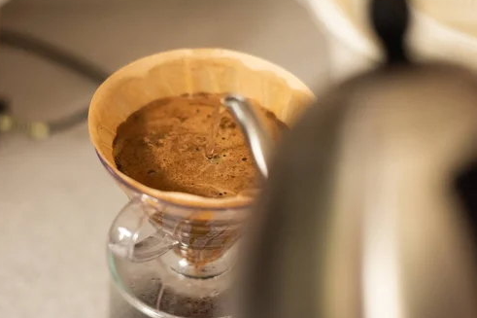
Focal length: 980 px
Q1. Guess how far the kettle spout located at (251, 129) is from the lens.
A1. 45.3 centimetres.

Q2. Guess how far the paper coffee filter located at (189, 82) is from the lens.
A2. 54.0 centimetres.

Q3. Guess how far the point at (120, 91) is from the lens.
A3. 52.1 centimetres.

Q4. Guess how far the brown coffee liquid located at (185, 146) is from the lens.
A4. 52.8 centimetres.

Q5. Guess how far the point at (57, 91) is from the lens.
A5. 77.5 centimetres.

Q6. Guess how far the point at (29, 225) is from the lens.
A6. 66.6 centimetres.

